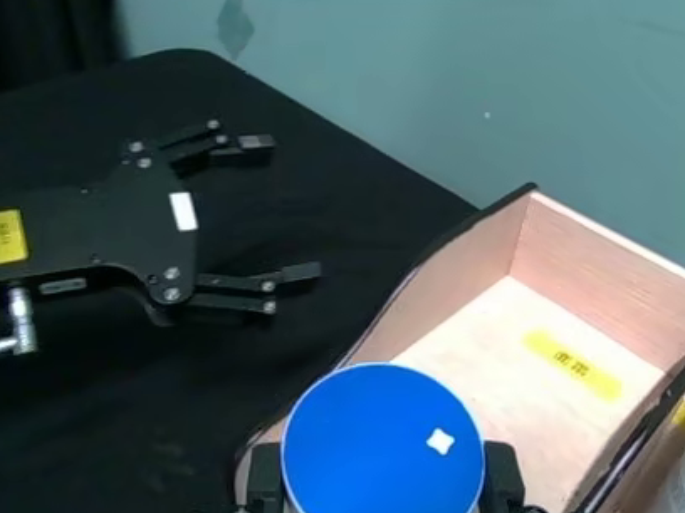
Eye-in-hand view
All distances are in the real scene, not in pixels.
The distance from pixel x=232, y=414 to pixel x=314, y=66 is 38.5 centimetres.
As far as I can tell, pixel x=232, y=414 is 38.2 centimetres from the camera.
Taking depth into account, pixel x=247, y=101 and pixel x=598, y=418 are 50.2 centimetres apart.
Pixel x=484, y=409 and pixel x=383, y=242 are 24.2 centimetres apart.
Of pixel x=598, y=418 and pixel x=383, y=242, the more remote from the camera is pixel x=383, y=242.
